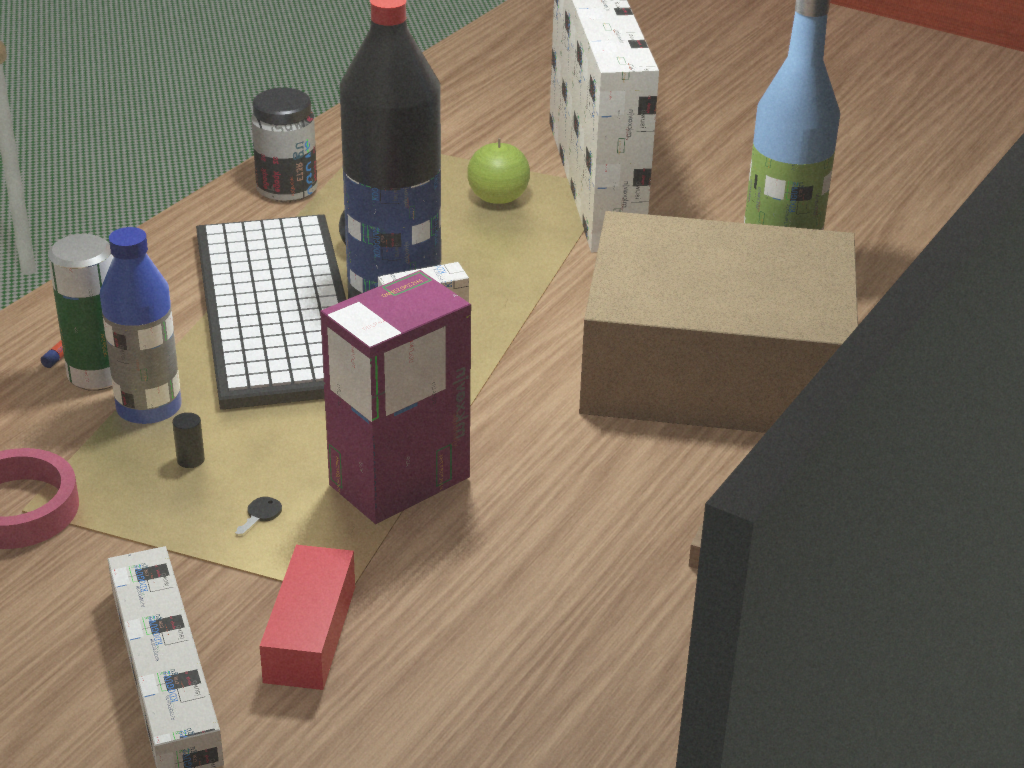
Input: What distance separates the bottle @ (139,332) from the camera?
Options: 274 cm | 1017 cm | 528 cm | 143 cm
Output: 143 cm
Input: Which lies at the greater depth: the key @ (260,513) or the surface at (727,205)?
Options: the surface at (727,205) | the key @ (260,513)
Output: the surface at (727,205)
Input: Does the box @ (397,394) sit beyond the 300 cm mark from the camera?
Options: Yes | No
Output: No
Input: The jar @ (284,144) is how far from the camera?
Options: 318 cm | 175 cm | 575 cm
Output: 175 cm
